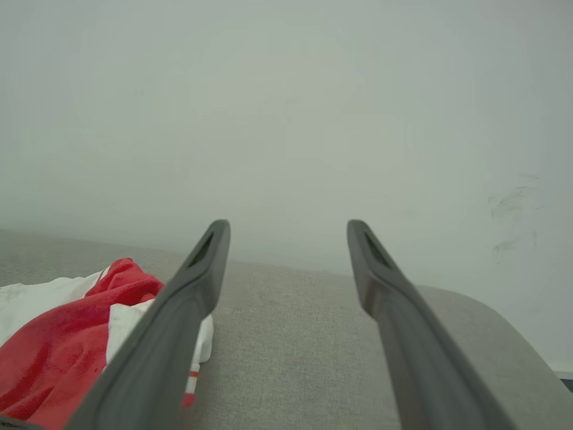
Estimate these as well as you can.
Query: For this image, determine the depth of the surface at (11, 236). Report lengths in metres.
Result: 0.499
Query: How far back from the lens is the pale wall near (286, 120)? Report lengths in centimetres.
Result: 55.7
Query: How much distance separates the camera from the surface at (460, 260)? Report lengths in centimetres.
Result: 61.9
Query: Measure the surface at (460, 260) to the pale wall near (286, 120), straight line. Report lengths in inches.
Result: 18.5
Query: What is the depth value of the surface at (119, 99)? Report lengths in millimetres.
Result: 574
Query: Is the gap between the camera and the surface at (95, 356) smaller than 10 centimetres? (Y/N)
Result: N
